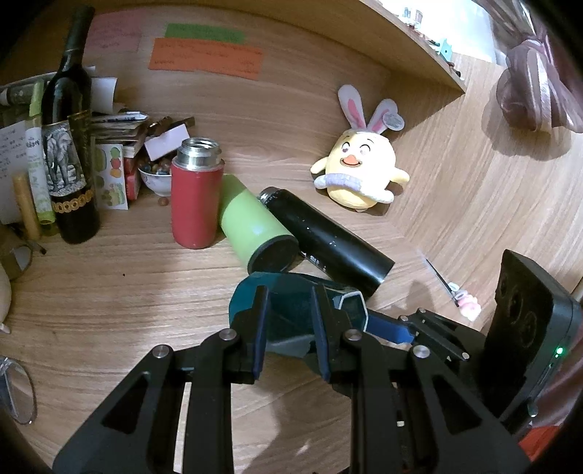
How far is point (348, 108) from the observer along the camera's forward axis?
0.432m

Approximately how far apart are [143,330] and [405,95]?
63.2 centimetres

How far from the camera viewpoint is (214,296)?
0.220m

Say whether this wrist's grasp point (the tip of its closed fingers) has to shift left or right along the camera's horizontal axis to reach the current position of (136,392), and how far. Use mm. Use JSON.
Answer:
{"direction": "left", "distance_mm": 51}

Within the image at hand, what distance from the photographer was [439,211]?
1.245ft

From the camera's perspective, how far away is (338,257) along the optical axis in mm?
259

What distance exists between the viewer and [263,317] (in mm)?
93

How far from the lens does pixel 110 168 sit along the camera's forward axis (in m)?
0.230

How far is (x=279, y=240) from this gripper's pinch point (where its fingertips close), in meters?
0.102

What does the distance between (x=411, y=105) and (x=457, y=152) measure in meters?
0.158

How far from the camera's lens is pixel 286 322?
12.7 centimetres

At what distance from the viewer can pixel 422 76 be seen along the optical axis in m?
0.322

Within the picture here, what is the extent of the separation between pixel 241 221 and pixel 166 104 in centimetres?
27.9

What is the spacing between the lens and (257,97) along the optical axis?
0.369 metres

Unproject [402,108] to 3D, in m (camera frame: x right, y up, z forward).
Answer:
(0.262, 0.300, 0.418)

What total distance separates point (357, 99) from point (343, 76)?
0.205ft

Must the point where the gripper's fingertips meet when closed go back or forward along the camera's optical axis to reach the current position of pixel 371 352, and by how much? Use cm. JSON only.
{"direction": "back", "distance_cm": 6.3}

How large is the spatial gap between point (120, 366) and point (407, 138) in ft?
1.997

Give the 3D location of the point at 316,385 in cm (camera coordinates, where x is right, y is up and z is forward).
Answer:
(2.3, -13.5, 16.9)

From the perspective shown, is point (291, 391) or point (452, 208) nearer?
point (291, 391)

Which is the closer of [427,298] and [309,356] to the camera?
[309,356]

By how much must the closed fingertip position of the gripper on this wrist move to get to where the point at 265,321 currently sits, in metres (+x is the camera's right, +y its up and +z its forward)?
(-0.011, -0.002, -0.039)

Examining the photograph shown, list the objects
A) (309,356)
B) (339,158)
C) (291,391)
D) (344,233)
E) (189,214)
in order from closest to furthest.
1. (309,356)
2. (291,391)
3. (189,214)
4. (344,233)
5. (339,158)

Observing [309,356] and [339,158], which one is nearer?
[309,356]

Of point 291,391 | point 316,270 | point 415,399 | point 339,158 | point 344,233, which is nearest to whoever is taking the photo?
point 415,399

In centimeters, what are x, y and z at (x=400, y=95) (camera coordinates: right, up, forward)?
(26.3, 33.8, 41.3)

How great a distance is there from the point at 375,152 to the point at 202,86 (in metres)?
0.356
